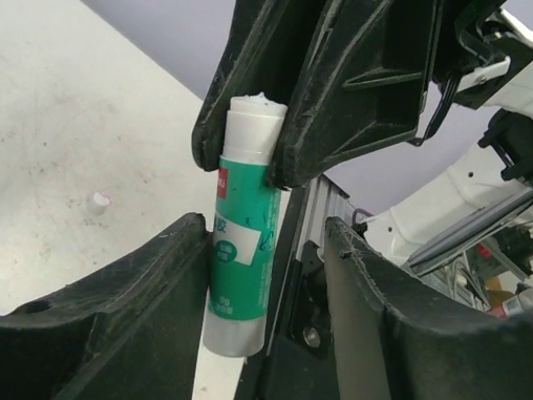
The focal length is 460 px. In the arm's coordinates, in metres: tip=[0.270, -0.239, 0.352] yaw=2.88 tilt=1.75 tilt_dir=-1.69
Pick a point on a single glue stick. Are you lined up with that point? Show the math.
Single glue stick: at (241, 252)
Going straight down, the gripper lands at: (264, 225)
Error right in the image ~ -0.009 m
Error up in the image ~ -0.019 m
Image right, in the arm's axes = (cos(yaw), sin(yaw)) = (cos(2.88), sin(2.88)) = (-0.966, 0.259)
Image up, in the arm's axes = (-sin(yaw), cos(yaw)) = (-0.259, -0.966)
Move = error right * image right + error up * image up = -0.009 * (-0.966, 0.259) + (-0.019) * (-0.259, -0.966) = (0.014, 0.016) m
New position = tip + move = (0.270, -0.239) + (0.014, 0.016) = (0.284, -0.223) m
Distance to move = sqrt(0.014**2 + 0.016**2) = 0.021 m
Lined up (within 0.02 m)? 0.021 >= 0.02, so no
